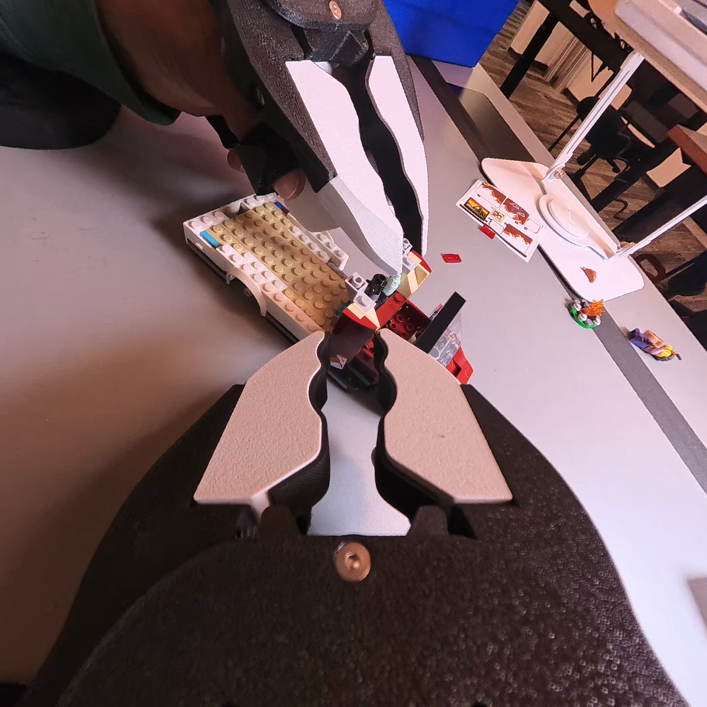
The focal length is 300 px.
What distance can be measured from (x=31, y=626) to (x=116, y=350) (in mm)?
104

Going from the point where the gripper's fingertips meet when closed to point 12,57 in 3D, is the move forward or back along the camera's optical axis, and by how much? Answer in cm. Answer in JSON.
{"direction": "forward", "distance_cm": 2.9}

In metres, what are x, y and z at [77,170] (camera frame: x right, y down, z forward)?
(-0.167, -0.111, 0.180)

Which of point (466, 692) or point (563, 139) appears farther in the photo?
point (563, 139)

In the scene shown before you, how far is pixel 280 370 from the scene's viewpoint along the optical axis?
101 mm

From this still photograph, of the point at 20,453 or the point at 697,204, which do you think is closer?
the point at 20,453

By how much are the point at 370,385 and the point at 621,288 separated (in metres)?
0.371

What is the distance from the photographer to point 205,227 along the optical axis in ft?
0.554

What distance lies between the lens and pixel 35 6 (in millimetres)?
132

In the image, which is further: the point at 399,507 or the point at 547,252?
the point at 547,252

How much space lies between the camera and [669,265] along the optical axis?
2.478m

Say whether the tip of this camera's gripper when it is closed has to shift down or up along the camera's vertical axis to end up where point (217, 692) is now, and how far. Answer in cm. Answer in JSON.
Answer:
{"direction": "down", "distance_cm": 5.1}

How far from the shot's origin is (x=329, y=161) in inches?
4.65

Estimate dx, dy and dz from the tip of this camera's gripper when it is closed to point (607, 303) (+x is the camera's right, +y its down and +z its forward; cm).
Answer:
(28.4, -4.7, 18.6)

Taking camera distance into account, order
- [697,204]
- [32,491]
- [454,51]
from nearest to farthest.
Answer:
[32,491] < [697,204] < [454,51]

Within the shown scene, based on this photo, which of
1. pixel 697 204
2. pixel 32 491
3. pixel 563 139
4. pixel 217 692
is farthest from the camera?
pixel 563 139

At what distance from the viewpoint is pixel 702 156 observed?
40.01 inches

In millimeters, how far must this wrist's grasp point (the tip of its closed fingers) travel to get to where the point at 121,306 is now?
122

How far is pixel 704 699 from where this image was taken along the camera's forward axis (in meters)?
0.168

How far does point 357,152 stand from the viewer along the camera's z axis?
0.127 metres

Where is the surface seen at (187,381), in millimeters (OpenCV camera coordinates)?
(-84, 14, 149)

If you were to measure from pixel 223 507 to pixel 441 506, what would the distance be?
0.046m

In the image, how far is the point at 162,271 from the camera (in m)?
0.170

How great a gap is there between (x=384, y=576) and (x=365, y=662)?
1.0 cm

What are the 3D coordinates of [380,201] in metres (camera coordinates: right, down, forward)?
(0.012, -0.069, 0.134)

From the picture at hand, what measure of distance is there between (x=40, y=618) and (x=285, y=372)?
0.387 ft

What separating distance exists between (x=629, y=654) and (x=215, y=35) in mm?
211
